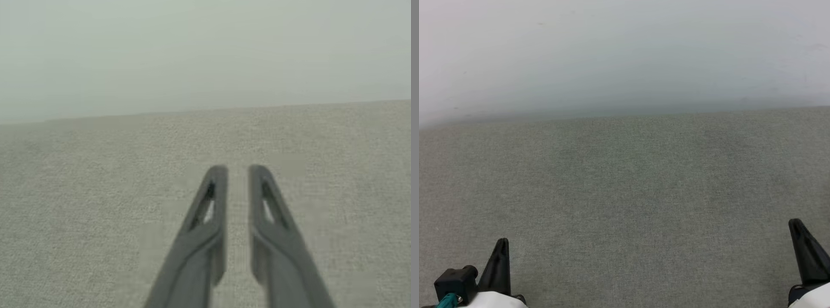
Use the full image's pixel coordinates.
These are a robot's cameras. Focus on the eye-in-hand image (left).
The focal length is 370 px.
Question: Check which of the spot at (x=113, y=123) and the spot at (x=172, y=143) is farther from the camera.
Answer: The spot at (x=113, y=123).

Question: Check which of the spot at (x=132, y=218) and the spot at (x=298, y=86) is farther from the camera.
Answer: The spot at (x=298, y=86).

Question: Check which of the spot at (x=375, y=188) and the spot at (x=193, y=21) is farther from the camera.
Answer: The spot at (x=193, y=21).

